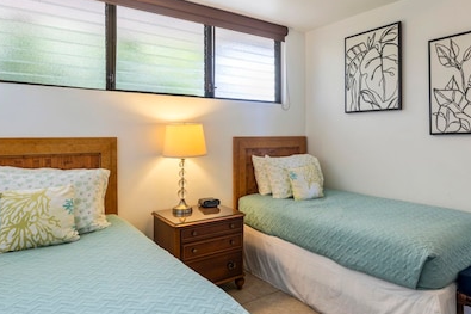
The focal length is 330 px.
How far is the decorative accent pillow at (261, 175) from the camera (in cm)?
315.4
